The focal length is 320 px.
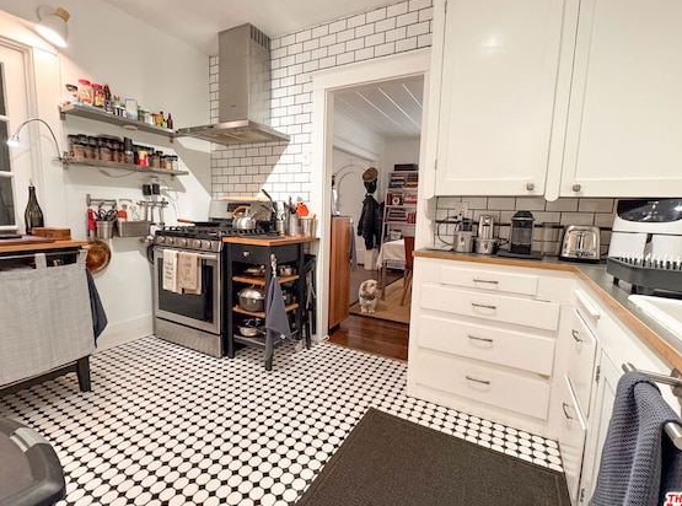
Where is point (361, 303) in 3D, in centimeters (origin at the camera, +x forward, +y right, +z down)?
(370, 24, 58)

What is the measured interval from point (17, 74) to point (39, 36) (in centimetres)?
29

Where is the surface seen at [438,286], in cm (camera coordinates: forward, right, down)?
(188, 56, 19)

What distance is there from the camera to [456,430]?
1732mm

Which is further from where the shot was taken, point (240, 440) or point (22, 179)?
point (22, 179)

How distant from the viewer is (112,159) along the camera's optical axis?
2.40 meters

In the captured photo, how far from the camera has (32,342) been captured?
1651mm

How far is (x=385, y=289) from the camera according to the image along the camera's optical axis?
439 cm

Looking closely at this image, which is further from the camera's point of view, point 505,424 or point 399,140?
point 399,140

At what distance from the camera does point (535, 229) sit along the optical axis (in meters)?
2.12

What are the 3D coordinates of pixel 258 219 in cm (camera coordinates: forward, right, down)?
(288, -75, -31)

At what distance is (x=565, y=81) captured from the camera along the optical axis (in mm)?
1621

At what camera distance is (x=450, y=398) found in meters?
1.93

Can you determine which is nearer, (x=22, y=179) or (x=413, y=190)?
(x=22, y=179)

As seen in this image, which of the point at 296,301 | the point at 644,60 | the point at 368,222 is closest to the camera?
the point at 644,60

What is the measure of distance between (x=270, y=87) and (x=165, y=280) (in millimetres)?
1913

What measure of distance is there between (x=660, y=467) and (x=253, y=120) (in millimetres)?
2862

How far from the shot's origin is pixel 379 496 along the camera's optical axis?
131 cm

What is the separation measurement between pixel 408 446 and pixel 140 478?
1.20 metres

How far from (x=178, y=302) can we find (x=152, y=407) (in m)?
0.93

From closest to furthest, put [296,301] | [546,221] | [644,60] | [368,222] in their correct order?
[644,60] → [546,221] → [296,301] → [368,222]

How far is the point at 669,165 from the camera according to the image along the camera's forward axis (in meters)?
1.51

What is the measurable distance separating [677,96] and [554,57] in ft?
1.79
